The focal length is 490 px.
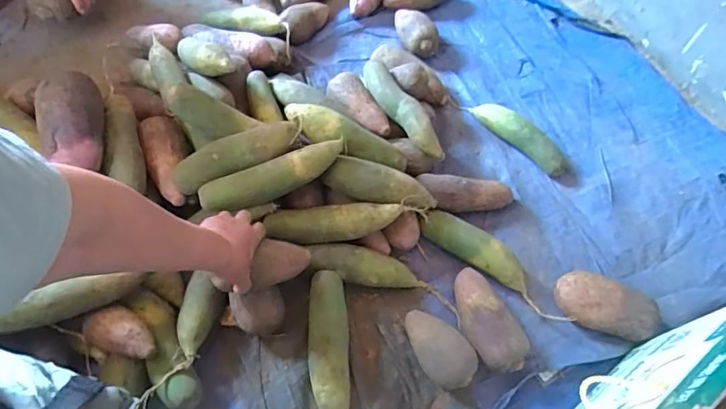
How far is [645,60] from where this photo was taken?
101.0 centimetres

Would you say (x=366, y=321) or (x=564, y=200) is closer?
(x=366, y=321)

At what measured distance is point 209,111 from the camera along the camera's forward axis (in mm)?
718

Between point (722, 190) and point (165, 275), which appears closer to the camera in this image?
point (165, 275)

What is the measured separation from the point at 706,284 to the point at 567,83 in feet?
1.478

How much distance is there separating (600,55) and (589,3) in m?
0.145

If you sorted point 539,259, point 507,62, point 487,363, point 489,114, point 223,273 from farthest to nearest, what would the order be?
point 507,62 → point 489,114 → point 539,259 → point 487,363 → point 223,273

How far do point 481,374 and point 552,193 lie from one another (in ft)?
1.141

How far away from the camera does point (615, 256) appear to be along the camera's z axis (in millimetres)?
805

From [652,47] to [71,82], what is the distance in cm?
106.3

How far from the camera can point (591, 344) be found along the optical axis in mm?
740

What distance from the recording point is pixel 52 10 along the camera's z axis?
2.971 ft

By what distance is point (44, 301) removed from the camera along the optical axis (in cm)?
58.6

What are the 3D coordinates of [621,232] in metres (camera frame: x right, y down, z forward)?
(0.438, 0.048, 0.824)

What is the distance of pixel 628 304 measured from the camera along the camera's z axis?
0.701 m

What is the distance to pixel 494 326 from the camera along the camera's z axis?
687 millimetres

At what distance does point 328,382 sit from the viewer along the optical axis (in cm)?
66.3

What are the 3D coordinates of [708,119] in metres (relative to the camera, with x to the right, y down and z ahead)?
(0.672, -0.166, 0.945)

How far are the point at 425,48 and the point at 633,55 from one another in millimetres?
440

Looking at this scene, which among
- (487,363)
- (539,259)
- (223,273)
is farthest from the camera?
(539,259)

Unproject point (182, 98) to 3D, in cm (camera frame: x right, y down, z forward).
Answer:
(-26.2, -15.4, 70.5)

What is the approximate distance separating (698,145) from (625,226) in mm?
246

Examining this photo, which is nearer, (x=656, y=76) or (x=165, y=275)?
(x=165, y=275)
